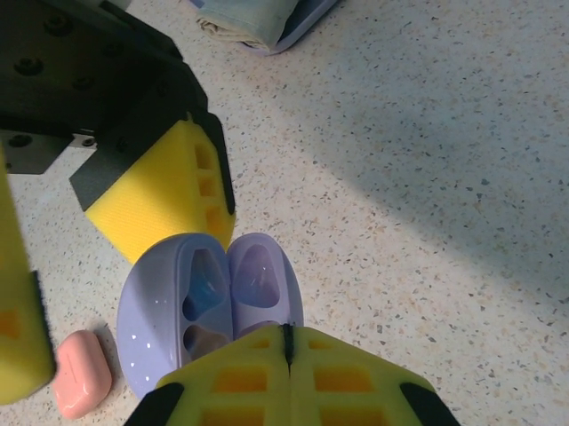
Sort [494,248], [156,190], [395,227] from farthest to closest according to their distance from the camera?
[395,227]
[494,248]
[156,190]

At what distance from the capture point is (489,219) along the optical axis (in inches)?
7.71

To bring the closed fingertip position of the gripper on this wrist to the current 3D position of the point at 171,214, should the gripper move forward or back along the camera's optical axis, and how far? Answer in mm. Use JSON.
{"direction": "forward", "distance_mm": 25}

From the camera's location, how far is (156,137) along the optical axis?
4.71 inches

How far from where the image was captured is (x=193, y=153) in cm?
11.8

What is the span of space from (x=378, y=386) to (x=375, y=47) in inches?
10.42

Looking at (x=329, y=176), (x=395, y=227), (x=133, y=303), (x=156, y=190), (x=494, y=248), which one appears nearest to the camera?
(x=133, y=303)

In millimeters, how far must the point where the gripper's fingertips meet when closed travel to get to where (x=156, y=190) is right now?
69

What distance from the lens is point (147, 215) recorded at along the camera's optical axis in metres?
0.122

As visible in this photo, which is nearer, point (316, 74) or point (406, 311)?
point (406, 311)

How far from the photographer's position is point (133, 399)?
252 millimetres

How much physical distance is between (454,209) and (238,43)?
0.251 meters

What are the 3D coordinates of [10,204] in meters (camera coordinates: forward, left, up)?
(0.064, 0.051, 0.002)

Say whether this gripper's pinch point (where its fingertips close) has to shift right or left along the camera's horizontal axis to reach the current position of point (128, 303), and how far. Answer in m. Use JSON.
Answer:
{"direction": "left", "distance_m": 0.044}

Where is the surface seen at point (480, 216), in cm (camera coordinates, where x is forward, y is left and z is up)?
(19.8, -11.2, 0.0)

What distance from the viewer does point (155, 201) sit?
4.74 inches

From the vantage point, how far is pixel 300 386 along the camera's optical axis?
0.061 m

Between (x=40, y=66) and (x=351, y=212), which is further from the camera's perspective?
(x=351, y=212)

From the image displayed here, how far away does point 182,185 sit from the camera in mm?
116

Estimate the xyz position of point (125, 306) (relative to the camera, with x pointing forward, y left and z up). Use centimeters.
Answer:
(9.5, 4.4, -2.5)

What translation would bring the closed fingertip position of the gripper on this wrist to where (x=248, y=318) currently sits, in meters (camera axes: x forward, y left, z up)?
(0.007, 0.012, 0.005)

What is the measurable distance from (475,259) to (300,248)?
0.345ft

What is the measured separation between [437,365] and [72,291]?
30.5 cm

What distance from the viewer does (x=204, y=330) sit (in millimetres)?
91

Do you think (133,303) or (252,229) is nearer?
(133,303)

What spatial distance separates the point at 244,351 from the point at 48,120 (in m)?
0.100

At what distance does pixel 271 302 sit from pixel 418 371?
5.15 inches
